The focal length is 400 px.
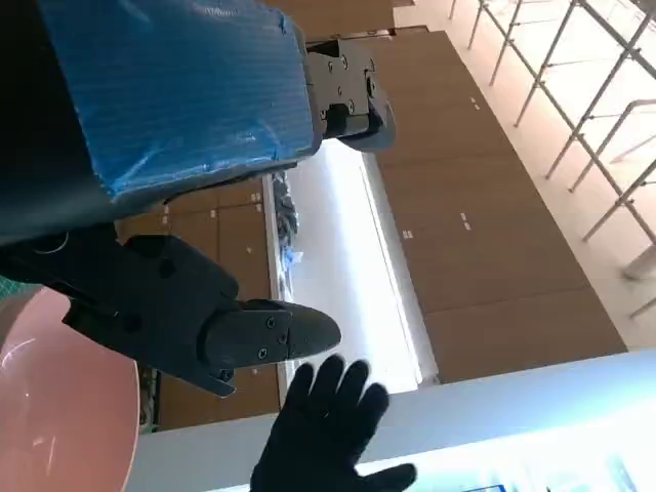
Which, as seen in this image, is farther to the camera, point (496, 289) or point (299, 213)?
point (299, 213)

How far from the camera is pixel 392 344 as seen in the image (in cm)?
205.6

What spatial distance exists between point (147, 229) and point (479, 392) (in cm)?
186.6

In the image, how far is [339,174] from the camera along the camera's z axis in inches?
107.71

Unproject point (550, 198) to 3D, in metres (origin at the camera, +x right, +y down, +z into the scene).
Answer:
(1.496, -0.336, 2.664)

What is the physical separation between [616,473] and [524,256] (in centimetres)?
94.9

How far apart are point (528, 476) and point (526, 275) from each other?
0.945 m

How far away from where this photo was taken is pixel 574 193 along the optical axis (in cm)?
265.8

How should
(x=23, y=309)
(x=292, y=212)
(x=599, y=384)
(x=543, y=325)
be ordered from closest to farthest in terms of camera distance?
(x=23, y=309) < (x=599, y=384) < (x=543, y=325) < (x=292, y=212)

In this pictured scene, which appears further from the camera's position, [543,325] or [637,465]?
[543,325]

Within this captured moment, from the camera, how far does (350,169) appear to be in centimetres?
274.9

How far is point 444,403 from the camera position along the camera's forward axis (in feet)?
3.398

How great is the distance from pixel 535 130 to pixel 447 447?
275.0cm

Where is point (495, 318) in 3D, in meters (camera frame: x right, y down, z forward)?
(0.727, 0.300, 1.724)

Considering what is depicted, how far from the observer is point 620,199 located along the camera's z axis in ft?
7.959

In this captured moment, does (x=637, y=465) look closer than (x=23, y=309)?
No

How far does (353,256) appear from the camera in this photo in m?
2.371

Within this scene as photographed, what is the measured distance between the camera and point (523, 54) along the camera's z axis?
3.279 metres

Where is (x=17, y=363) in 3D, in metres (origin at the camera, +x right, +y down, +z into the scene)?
(-0.226, 0.084, 0.292)

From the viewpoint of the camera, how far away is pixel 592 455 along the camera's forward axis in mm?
1084

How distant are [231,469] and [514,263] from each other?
1.502m

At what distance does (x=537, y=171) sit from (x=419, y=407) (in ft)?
7.745

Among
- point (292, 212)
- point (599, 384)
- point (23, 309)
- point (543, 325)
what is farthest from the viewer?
point (292, 212)
